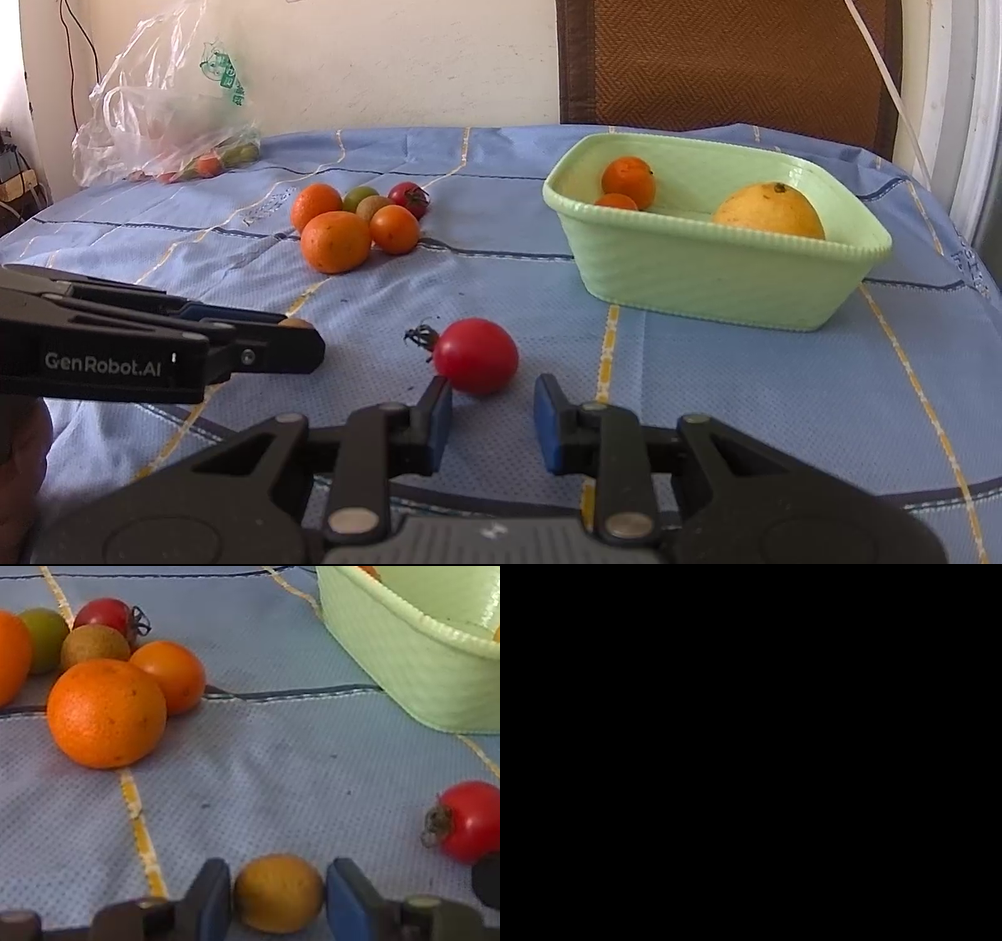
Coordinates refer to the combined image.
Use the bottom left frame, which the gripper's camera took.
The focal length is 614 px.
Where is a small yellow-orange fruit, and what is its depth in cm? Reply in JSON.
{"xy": [279, 894], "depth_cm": 14.9}
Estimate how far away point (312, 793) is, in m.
0.216
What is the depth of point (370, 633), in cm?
29.2
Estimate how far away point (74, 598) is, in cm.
31.5
